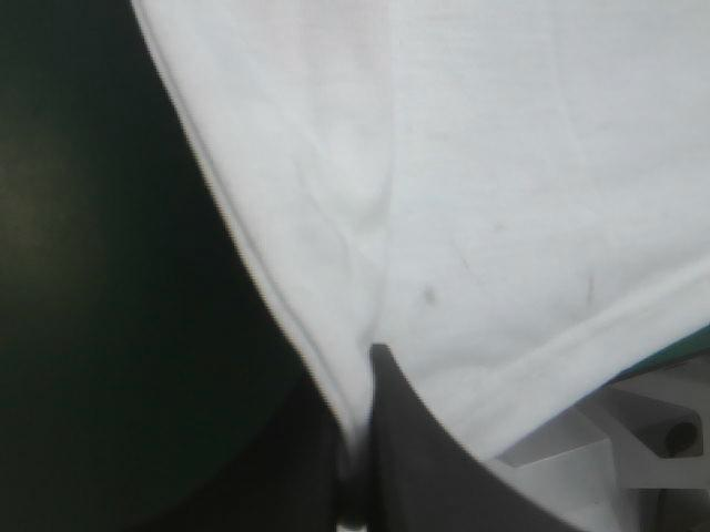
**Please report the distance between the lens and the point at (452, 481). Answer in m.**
About 0.07 m.

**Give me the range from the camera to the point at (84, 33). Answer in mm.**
About 135 mm.

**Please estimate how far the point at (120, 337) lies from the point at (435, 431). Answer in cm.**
About 11 cm.

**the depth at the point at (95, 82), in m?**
About 0.14 m.

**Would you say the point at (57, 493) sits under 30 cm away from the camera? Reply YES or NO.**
YES.

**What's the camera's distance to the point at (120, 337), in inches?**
About 6 in.

